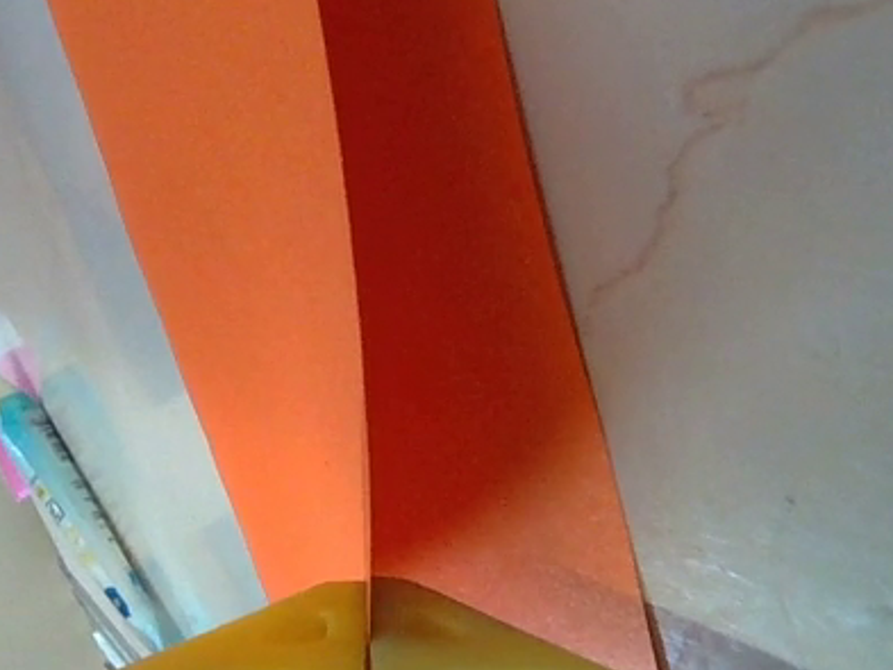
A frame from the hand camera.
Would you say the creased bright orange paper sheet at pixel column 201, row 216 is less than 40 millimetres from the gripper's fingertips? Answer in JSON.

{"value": false}

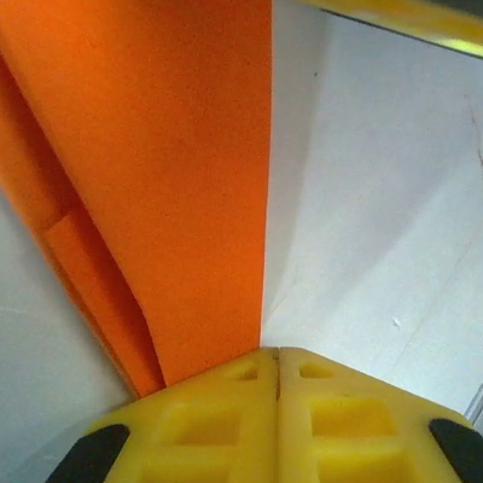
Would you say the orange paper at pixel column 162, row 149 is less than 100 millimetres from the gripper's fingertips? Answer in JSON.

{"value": true}

